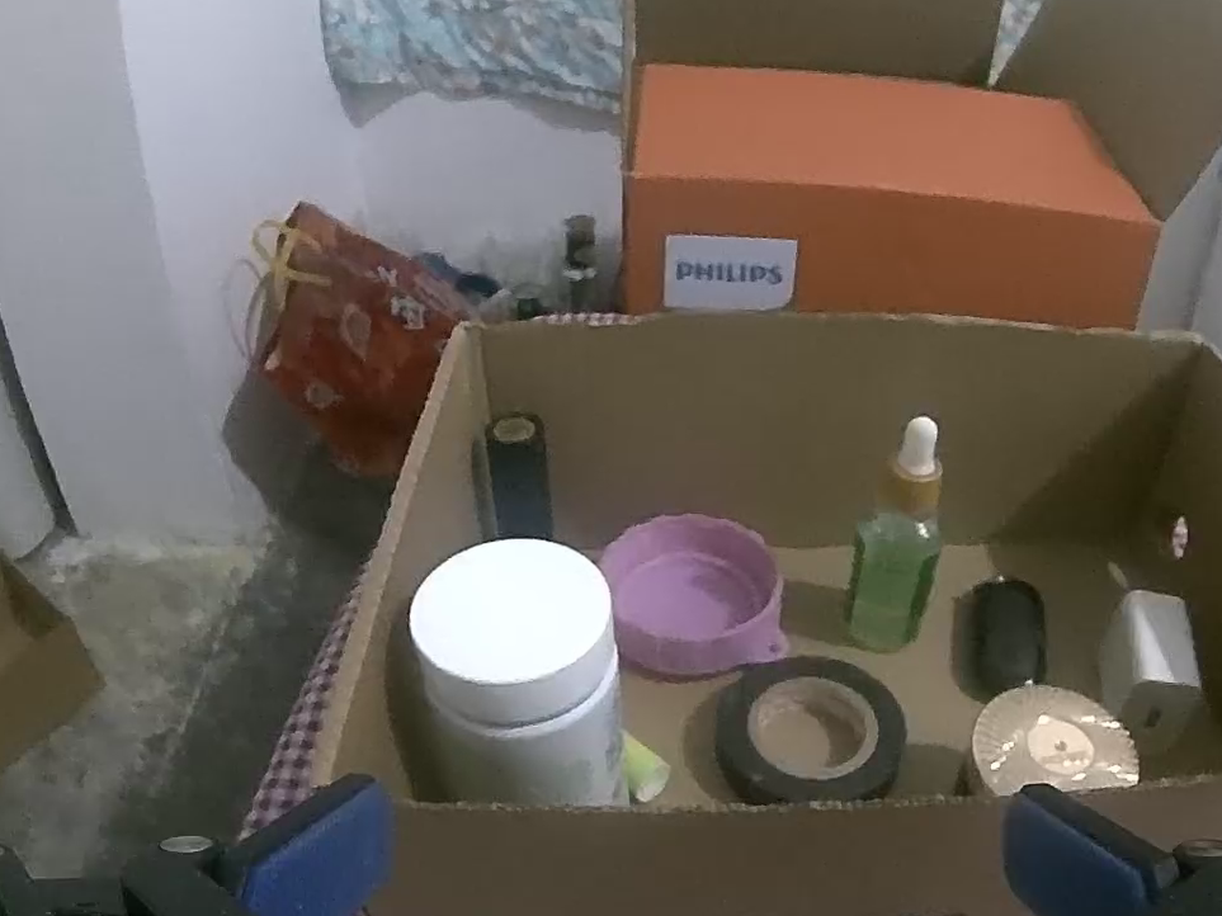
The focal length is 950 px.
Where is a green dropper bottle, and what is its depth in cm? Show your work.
Pixel: (896, 551)
Edge pixels: (858, 527), (940, 538)
Span in pixels = √((940 − 858)² + (538 − 527)²) = 83 px
Actual span ≈ 3.1 cm
Depth = focal length × actual span ÷ span in pixels = 950 × 3.1 ÷ 83 = 35.5 cm
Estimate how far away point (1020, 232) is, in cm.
67.3
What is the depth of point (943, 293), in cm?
70.7
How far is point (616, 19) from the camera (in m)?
1.215
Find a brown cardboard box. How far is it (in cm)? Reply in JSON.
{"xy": [825, 145], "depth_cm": 69.2}
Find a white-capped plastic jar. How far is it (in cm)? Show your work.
Pixel: (515, 642)
Edge pixels: (421, 681), (617, 668)
Span in pixels = √((617 − 421)² + (681 − 668)²) = 196 px
Actual span ≈ 5.0 cm
Depth = focal length × actual span ÷ span in pixels = 950 × 5.0 ÷ 196 = 24.2 cm
